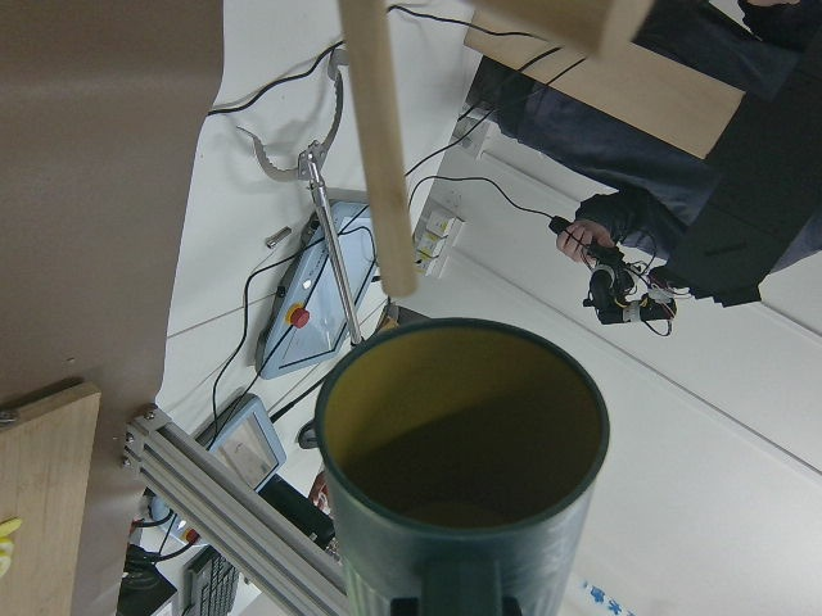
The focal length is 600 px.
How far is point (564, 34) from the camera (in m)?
0.091
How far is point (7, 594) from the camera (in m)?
0.506
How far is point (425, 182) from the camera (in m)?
1.115
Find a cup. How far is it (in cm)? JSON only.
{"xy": [464, 426], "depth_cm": 20.6}
